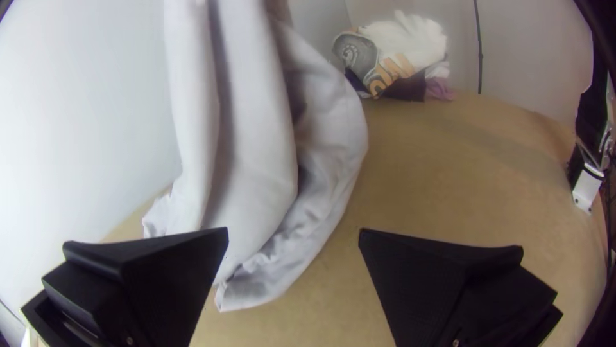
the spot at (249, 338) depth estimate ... 0.154 m
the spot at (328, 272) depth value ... 0.191 m
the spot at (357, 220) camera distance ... 0.227 m
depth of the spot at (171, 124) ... 0.473 m
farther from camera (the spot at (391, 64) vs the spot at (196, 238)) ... the spot at (391, 64)
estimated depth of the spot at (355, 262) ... 0.190 m
